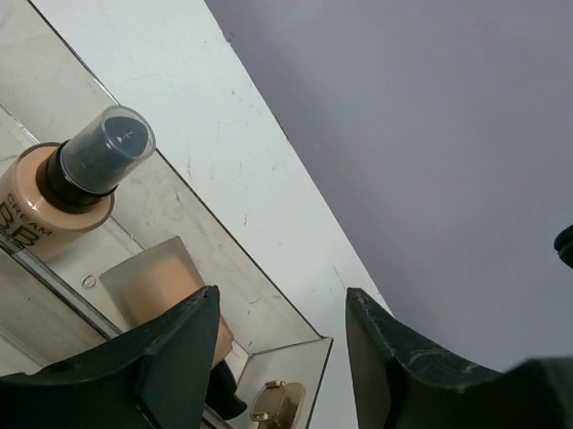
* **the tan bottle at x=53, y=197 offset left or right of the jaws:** 80 mm to the left
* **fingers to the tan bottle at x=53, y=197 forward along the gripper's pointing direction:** 22 mm
